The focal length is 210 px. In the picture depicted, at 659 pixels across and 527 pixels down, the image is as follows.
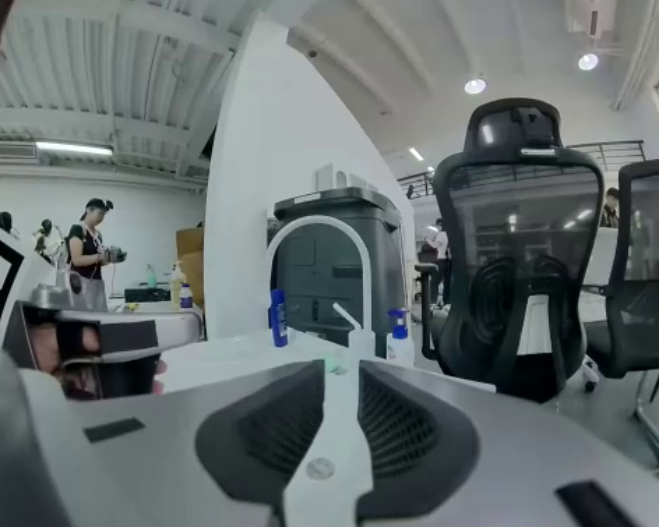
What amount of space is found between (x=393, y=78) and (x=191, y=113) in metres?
5.012

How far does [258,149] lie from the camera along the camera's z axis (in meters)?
0.936

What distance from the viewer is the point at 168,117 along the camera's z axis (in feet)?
6.777

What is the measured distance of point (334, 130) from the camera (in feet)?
8.237

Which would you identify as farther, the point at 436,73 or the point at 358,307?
the point at 436,73

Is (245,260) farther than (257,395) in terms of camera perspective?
Yes

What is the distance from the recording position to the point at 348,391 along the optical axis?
1.261 feet

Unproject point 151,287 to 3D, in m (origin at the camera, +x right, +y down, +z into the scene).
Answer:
(-1.536, 0.214, 1.529)

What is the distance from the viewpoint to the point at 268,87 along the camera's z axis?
0.959m

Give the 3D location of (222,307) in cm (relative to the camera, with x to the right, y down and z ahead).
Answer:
(-44.5, 18.3, 82.5)

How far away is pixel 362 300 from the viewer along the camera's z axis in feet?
2.548

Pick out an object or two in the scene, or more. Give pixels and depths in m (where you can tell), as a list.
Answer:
- person (91, 243)
- tube (278, 317): 0.632 m

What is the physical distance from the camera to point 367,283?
41.0 centimetres

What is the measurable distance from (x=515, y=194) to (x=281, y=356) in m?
0.762

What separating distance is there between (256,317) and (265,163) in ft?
2.428

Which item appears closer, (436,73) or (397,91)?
(436,73)

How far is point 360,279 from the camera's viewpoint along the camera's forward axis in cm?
77.7

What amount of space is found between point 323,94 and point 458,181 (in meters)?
2.888
